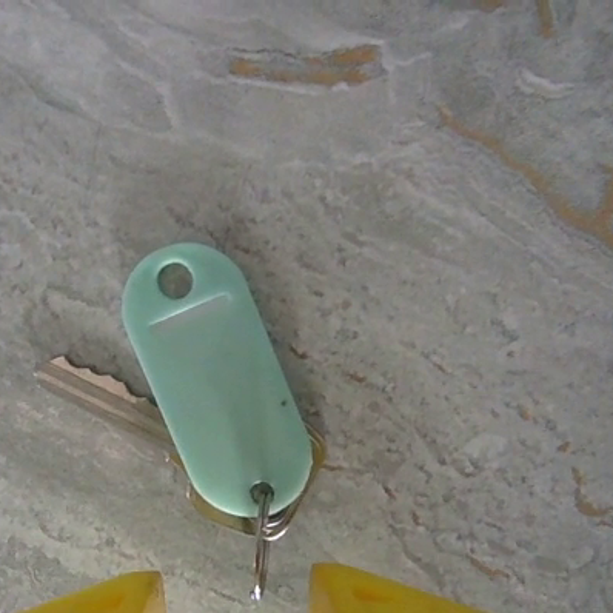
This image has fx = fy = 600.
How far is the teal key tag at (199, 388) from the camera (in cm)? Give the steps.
Actual size ~ 2.2 cm
Edges: (157, 406), (275, 357)
Apparent size = sqrt((275 - 157)**2 + (406 - 357)**2) = 128 px
Distance from the camera = focal length * actual size / apparent size = 600 * 2.2 / 128 = 10.3 cm
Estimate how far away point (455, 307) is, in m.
0.100
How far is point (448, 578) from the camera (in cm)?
11.0
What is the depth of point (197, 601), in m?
0.115
